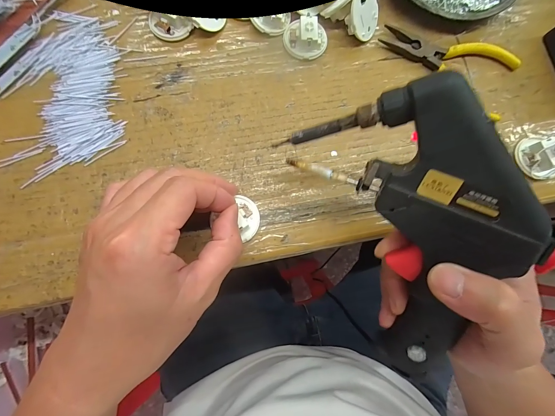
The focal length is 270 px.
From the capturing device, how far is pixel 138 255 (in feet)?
0.416

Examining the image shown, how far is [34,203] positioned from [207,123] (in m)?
0.147

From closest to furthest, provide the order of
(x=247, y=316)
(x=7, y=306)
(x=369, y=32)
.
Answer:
(x=7, y=306) → (x=369, y=32) → (x=247, y=316)

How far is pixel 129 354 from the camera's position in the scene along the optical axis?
13.5cm

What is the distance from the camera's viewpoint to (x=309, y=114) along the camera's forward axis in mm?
235

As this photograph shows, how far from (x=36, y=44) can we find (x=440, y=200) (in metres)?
0.325

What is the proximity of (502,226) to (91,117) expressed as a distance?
0.945 feet

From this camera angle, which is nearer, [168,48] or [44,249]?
[44,249]

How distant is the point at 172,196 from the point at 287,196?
10.2 cm

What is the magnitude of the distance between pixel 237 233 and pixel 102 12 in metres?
0.233

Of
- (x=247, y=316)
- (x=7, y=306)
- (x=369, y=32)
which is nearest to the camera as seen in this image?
(x=7, y=306)

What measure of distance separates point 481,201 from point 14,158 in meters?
0.321

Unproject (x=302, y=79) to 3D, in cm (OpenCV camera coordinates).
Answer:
(2.2, -11.4, 24.0)

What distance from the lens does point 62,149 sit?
21.3 cm

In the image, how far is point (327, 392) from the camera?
0.833ft

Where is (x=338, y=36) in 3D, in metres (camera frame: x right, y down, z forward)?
(0.055, -0.156, 0.246)

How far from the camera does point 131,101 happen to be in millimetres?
226

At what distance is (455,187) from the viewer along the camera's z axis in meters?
0.137

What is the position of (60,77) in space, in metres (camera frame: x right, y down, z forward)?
(-0.179, -0.108, 0.220)

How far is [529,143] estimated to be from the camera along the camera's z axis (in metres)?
0.235

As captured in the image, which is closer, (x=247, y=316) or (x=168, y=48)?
(x=168, y=48)

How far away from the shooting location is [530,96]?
0.813ft
